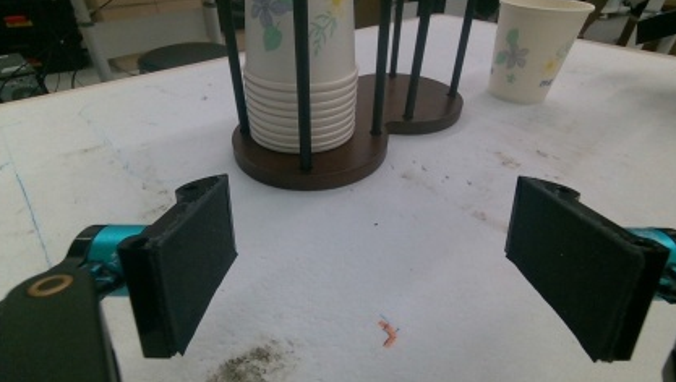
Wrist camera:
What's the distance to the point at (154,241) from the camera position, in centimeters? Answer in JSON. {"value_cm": 6.5}
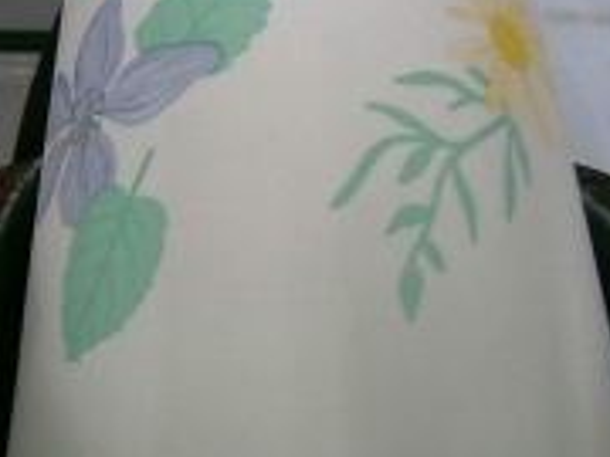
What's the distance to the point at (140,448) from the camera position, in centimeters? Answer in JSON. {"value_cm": 6.2}
